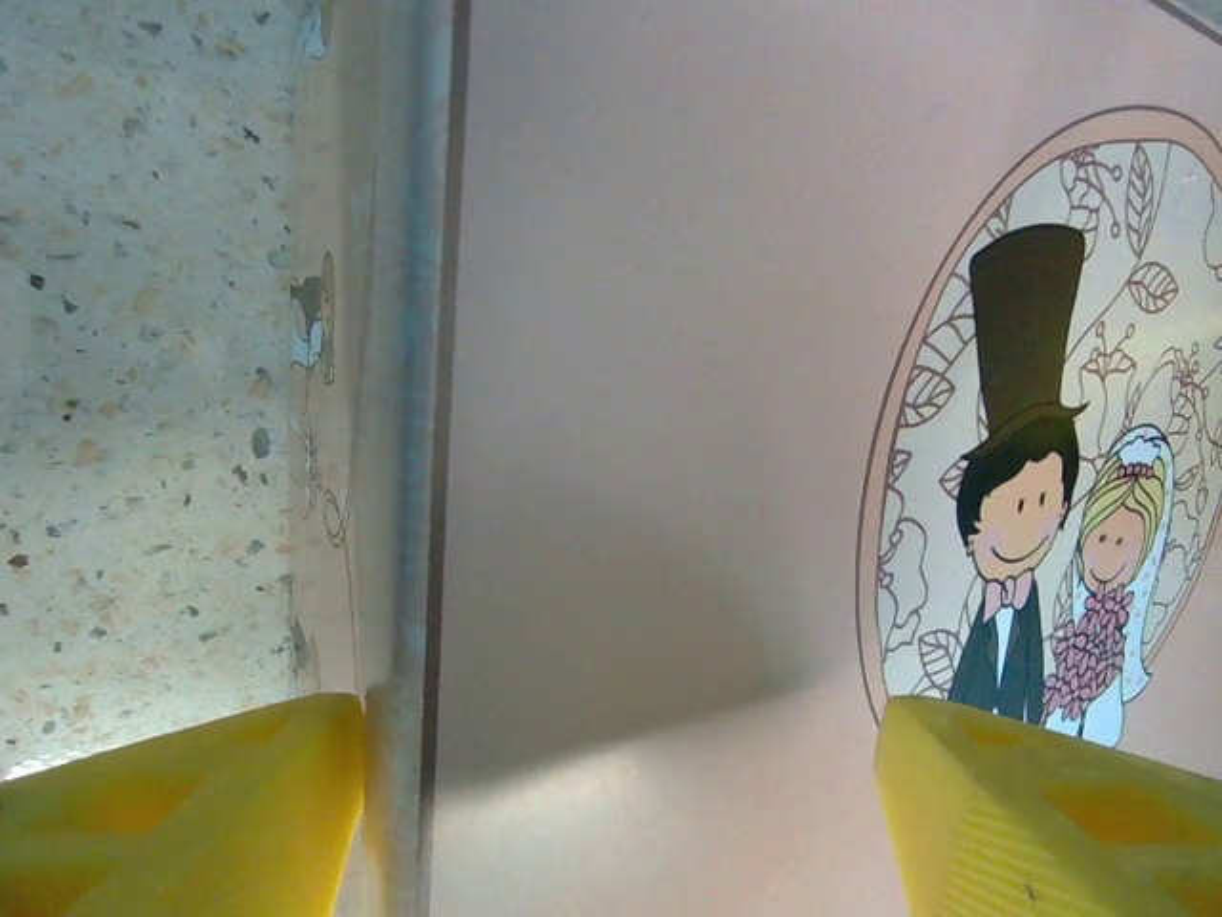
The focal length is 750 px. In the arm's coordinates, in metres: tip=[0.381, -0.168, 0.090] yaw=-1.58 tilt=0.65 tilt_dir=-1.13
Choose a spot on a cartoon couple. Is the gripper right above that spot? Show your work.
Cartoon couple: pixel (1020, 476)
Going straight down, the gripper lands at: (620, 730)
Offset right in the picture ≈ 0.069 m
Offset up in the picture ≈ 0.026 m
Picture right, in the arm's axes = (cos(yaw), sin(yaw)) = (cos(-1.58), sin(-1.58)) = (-0.009, -1.000)
Picture up, in the arm's axes = (-sin(yaw), cos(yaw)) = (1.000, -0.009)
Move = offset right * picture right + offset up * picture up = 0.069 * (-0.009, -1.000) + 0.026 * (1.000, -0.009) = (0.025, -0.069) m
New position = tip + move = (0.381, -0.168) + (0.025, -0.069) = (0.406, -0.237) m
Length of the move = sqrt(0.025^2 + (-0.069)^2) = 0.073 m
Lined up (within 0.02 m)? 0.073 >= 0.02, so no
